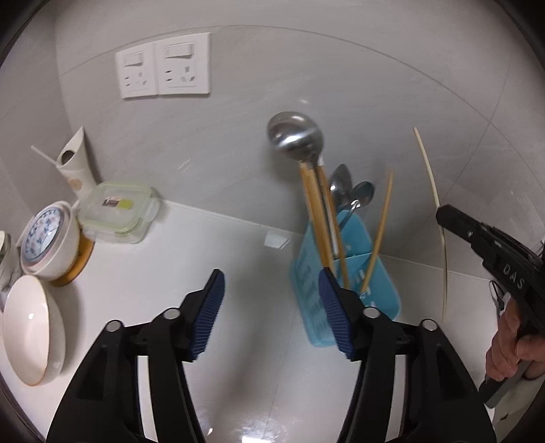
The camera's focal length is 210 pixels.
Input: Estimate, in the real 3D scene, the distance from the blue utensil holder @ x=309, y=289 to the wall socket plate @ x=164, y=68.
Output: Around 36.5 cm.
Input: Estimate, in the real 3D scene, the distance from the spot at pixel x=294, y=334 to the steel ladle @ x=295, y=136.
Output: Around 27.1 cm.
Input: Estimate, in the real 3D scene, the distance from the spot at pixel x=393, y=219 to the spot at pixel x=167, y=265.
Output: Around 40.3 cm.
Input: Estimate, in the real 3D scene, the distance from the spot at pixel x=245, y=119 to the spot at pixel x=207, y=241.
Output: Around 22.5 cm.
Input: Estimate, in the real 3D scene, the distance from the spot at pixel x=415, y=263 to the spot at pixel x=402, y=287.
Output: Around 8.3 cm.
